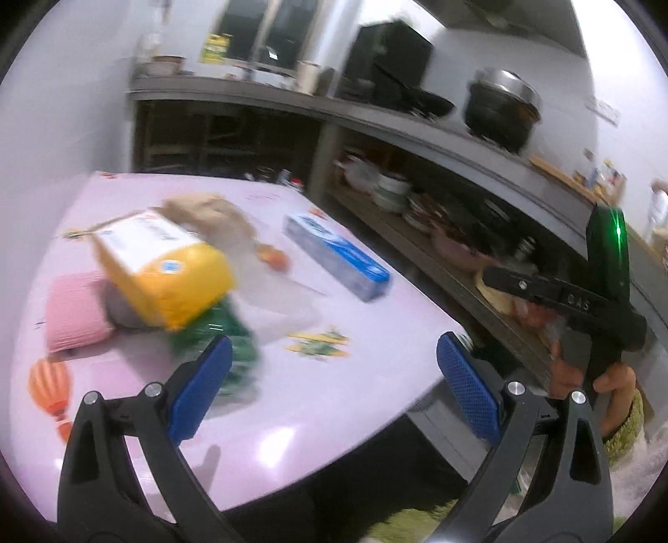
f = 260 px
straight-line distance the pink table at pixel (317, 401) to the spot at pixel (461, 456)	751 mm
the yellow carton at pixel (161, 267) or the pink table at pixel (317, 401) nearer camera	the yellow carton
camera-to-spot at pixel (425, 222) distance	959 mm
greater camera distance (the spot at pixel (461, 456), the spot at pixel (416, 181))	the spot at pixel (416, 181)
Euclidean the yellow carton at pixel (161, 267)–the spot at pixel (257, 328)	132 mm
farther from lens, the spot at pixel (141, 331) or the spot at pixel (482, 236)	the spot at pixel (482, 236)
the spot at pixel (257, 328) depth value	254 mm
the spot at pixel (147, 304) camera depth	133 mm
